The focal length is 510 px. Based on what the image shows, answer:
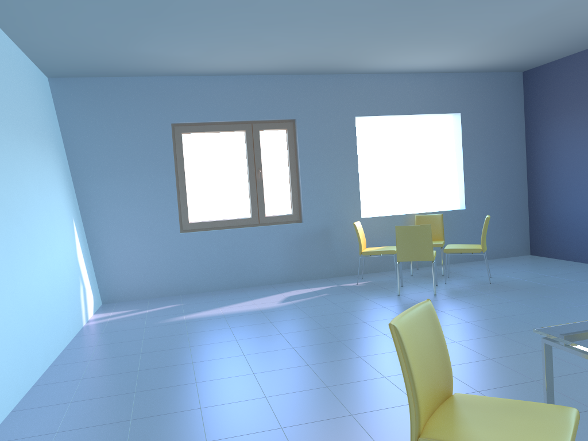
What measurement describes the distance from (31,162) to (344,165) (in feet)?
11.8

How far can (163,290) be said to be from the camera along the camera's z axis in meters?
5.84

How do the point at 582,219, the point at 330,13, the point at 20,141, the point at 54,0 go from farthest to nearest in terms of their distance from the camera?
the point at 582,219 > the point at 330,13 > the point at 20,141 > the point at 54,0

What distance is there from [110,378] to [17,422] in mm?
650

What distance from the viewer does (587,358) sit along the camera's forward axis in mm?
1559

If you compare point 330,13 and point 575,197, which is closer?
point 330,13

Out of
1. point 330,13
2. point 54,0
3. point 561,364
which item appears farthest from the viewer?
point 330,13

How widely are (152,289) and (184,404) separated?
322 cm

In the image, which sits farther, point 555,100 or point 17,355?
point 555,100

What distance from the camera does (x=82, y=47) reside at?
4.50 metres

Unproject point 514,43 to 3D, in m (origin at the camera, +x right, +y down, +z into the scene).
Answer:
(2.33, -1.87, 5.39)

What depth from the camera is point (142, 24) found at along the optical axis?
401cm

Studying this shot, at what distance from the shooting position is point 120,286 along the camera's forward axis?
5723mm

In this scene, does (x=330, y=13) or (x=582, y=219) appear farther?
(x=582, y=219)

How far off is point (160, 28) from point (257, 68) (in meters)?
1.69

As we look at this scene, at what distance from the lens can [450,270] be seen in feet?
20.6

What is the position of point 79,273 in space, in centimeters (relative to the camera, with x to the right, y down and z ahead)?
(-202, 50, 480)

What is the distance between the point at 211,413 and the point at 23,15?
3.07 metres

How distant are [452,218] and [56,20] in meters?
5.06

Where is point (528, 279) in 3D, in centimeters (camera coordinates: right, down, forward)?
(250, 63, 543)

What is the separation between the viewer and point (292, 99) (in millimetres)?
6125

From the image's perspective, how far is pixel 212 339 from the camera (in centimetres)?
398

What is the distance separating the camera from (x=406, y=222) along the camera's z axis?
6.56 metres
